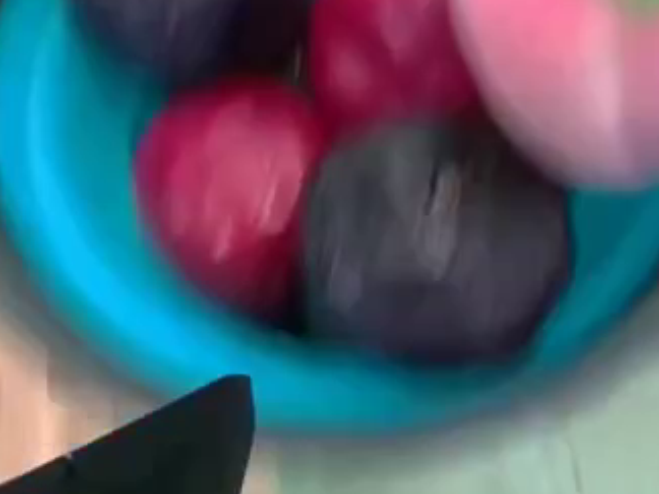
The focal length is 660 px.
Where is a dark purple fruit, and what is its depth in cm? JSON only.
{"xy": [438, 230], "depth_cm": 12.4}
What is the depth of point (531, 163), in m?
0.135
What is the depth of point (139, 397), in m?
0.128
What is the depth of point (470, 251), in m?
0.125
